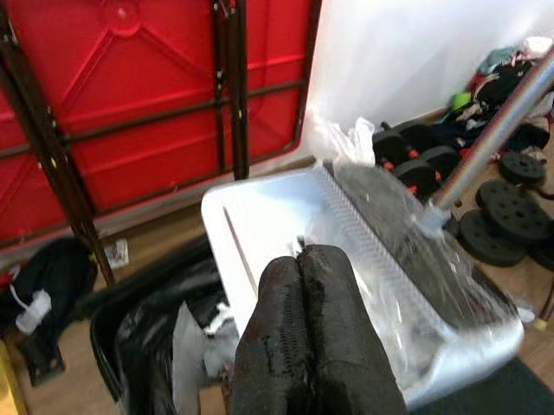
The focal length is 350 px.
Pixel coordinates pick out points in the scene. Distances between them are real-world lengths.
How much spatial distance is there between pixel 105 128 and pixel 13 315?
1.621ft

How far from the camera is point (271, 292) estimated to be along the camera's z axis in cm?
7.9

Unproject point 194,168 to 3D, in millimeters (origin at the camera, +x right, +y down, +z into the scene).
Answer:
(-222, -92, 894)

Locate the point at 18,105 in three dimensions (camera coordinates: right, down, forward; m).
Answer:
(-0.407, -0.153, 0.541)

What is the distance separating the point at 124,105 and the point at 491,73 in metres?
1.492

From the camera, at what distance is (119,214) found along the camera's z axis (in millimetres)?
850

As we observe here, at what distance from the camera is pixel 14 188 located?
68.3 centimetres

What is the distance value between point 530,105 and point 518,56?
154.5 centimetres

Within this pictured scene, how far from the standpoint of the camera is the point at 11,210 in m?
0.710

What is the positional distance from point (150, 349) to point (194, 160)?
460 millimetres

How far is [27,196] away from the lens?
0.708m

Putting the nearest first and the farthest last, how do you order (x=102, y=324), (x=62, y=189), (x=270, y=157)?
(x=102, y=324), (x=62, y=189), (x=270, y=157)

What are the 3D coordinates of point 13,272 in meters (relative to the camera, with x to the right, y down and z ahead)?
(-0.657, 0.169, 0.854)

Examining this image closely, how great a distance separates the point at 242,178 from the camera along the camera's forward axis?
2.996 ft

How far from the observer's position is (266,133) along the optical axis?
965 millimetres

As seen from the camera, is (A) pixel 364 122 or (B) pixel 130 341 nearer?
(B) pixel 130 341

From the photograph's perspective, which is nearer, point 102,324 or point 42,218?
point 102,324

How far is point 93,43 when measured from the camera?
1.946ft

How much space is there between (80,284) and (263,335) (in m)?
0.962

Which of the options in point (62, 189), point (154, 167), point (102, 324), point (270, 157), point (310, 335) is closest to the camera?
point (310, 335)

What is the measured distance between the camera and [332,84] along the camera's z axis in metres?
1.088

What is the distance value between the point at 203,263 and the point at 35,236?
40.8 cm
